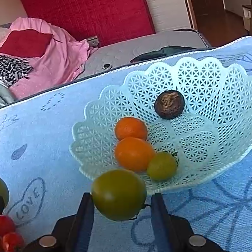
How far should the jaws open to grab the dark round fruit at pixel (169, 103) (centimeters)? about 4cm
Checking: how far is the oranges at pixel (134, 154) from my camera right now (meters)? about 0.23m
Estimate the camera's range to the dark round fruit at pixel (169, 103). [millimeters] about 276mm
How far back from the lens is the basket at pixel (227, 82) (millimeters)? about 244mm
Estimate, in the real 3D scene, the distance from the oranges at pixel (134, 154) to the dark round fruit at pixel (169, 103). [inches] about 4in
